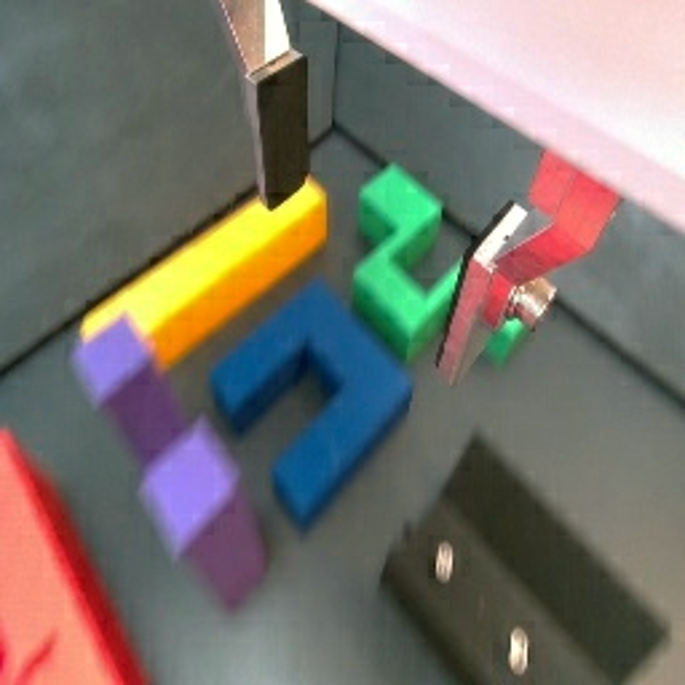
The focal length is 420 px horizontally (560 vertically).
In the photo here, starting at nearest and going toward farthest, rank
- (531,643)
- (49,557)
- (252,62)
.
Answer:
(252,62) < (49,557) < (531,643)

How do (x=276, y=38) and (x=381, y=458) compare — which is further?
(x=381, y=458)

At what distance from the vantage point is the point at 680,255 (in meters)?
0.287

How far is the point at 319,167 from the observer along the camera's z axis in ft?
1.429

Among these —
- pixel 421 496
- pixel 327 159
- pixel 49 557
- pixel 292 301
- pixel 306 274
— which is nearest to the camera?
pixel 49 557

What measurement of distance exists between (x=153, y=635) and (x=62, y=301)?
8.18 inches

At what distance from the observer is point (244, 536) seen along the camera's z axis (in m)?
0.205

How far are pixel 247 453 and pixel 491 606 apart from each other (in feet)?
0.552

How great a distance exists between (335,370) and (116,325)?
0.135 meters

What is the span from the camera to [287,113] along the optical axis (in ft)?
0.430

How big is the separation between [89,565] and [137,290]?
0.466 feet

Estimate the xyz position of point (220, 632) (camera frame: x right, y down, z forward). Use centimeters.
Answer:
(-6.5, 12.4, 23.9)

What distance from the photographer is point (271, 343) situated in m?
0.294

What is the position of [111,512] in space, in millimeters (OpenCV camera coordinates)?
(-145, 81, 269)

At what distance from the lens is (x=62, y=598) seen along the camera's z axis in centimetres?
19.5

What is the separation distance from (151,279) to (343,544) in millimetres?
199

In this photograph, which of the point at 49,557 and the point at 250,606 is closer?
the point at 49,557

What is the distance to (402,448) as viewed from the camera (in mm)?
293

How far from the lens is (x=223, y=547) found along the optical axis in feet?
0.632

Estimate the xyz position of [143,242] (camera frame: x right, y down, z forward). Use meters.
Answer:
(-0.164, -0.066, 0.357)

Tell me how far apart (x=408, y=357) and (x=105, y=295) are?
0.254 metres

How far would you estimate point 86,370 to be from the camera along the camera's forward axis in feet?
0.652

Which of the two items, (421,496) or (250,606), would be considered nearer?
(250,606)
